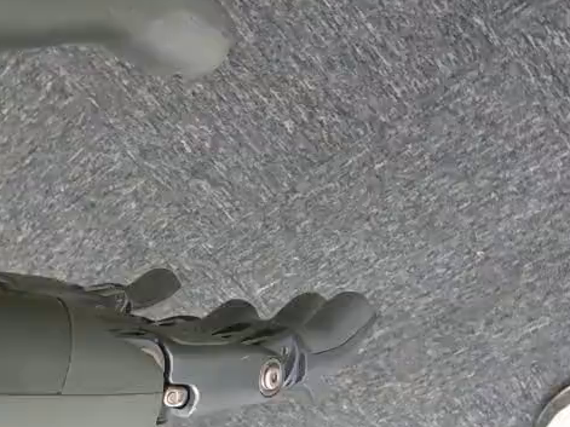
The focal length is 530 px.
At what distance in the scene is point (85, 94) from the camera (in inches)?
27.74

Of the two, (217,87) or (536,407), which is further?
(536,407)

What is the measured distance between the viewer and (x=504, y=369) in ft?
2.792

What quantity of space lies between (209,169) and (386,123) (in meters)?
0.249

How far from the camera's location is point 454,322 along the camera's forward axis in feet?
2.693

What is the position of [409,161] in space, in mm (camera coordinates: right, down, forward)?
(161, -69, 704)

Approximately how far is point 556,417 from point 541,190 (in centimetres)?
37.9

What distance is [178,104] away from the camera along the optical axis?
2.293 feet

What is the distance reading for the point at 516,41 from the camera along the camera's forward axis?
2.034 feet

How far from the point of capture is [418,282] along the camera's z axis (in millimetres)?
795

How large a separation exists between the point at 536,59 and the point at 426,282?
0.334 m

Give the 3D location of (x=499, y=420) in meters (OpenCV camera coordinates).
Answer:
(0.345, 0.336, 0.900)

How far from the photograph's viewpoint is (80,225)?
0.813 metres

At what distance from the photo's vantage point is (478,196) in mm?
719

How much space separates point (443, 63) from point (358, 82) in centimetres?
10.1

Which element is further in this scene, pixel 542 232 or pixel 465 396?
pixel 465 396

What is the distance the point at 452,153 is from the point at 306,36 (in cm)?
23.8

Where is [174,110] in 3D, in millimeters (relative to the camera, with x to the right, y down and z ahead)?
(-152, -141, 703)

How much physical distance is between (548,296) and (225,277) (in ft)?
1.536

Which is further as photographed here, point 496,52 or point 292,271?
point 292,271

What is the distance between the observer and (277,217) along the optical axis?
30.27 inches
